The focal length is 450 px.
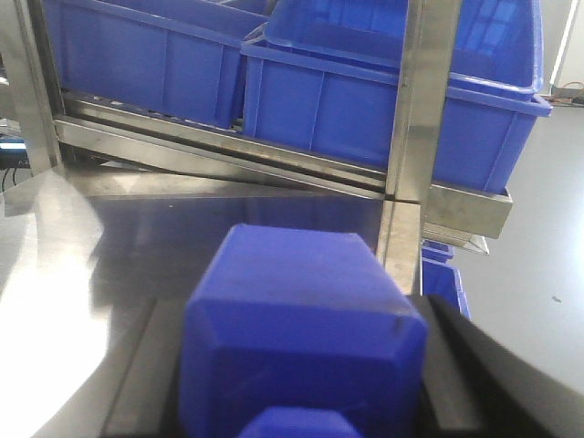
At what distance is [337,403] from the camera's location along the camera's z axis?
74 mm

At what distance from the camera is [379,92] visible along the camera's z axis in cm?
67.3

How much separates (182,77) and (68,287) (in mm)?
455

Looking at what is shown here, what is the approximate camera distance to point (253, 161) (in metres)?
0.74

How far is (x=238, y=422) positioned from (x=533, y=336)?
1.66 metres

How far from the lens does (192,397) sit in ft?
0.25

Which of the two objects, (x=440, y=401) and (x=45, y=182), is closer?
(x=440, y=401)

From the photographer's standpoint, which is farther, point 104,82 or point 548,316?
point 548,316

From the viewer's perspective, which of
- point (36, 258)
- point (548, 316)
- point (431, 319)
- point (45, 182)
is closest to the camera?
point (431, 319)

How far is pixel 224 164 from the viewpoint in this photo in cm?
72.1

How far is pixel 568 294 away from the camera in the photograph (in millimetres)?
1668

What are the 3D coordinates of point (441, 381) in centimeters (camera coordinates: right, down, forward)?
(2.7, 3.2, 8.1)

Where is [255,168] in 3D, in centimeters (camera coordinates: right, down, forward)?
(-5.8, -5.6, 71.7)

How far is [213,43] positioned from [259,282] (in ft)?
2.43

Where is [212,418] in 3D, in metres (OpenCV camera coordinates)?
(-0.013, 0.035, 0.074)

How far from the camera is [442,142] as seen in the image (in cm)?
67.7

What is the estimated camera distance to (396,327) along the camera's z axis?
0.07 m

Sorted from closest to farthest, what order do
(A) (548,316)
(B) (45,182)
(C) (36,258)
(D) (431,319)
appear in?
(D) (431,319) < (C) (36,258) < (B) (45,182) < (A) (548,316)

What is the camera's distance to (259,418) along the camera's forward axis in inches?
2.61

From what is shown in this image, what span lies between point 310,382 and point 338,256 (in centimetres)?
3.5

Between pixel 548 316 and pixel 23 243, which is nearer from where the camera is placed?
pixel 23 243

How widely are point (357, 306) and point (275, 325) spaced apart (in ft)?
0.05

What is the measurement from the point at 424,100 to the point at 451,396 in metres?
0.56
